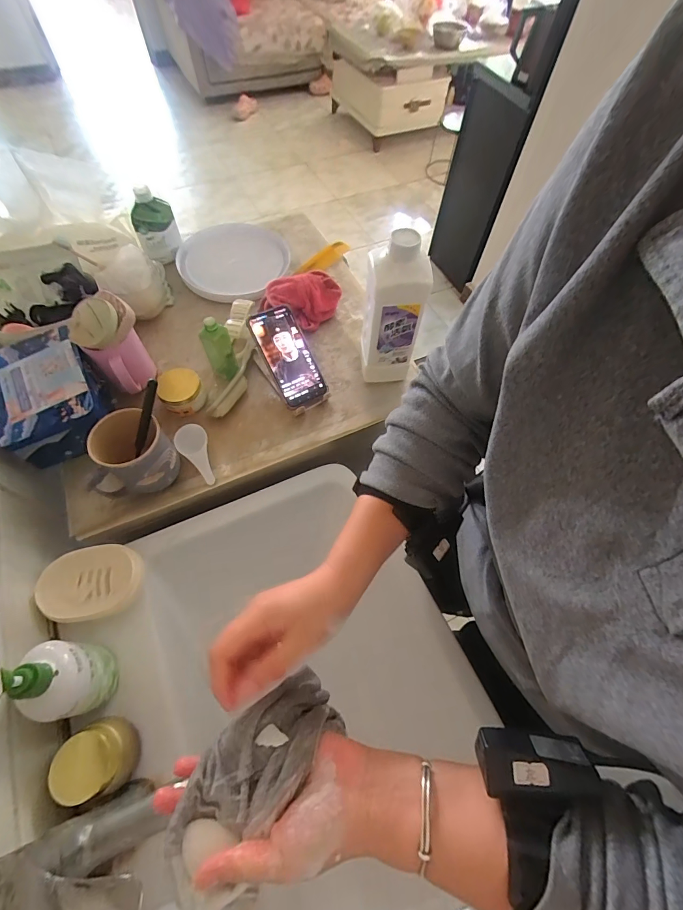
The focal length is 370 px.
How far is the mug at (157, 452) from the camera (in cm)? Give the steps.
Edge pixels: (87, 453), (178, 453)
Physical span ≈ 12.6 cm
Span in pixels = 178 − 87 = 91 px
Distance from the camera = focal length × physical span ÷ span in pixels = 370 × 12.6 ÷ 91 = 51.2 cm
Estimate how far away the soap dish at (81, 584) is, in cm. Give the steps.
Edge pixels: (33, 597), (143, 571)
Physical span ≈ 14.8 cm
Span in pixels = √((143 − 33)² + (597 − 571)²) = 113 px
Distance from the camera = focal length × physical span ÷ span in pixels = 370 × 14.8 ÷ 113 = 48.5 cm
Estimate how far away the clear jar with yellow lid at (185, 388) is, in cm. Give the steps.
Edge pixels: (156, 391), (205, 392)
Physical span ≈ 7.8 cm
Span in pixels = √((205 − 156)² + (392 − 391)²) = 49 px
Distance from the camera = focal length × physical span ÷ span in pixels = 370 × 7.8 ÷ 49 = 58.9 cm
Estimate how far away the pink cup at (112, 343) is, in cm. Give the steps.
Edge pixels: (80, 301), (153, 379)
Physical span ≈ 16.3 cm
Span in pixels = √((153 − 80)² + (379 − 301)²) = 107 px
Distance from the camera = focal length × physical span ÷ span in pixels = 370 × 16.3 ÷ 107 = 56.4 cm
